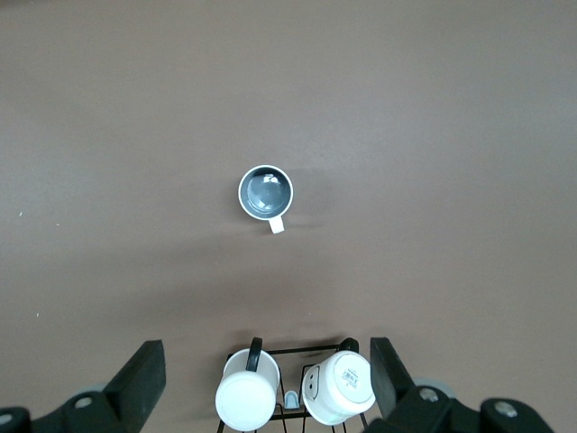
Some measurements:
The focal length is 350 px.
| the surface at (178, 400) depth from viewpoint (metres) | 0.654 |
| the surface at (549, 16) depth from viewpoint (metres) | 0.593 |
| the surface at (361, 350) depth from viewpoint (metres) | 0.651 |
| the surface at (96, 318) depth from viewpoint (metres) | 0.635 |
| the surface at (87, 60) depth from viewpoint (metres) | 0.589 |
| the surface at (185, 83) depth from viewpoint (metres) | 0.595 |
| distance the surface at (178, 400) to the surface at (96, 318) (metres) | 0.217 |
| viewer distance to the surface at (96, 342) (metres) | 0.639 |
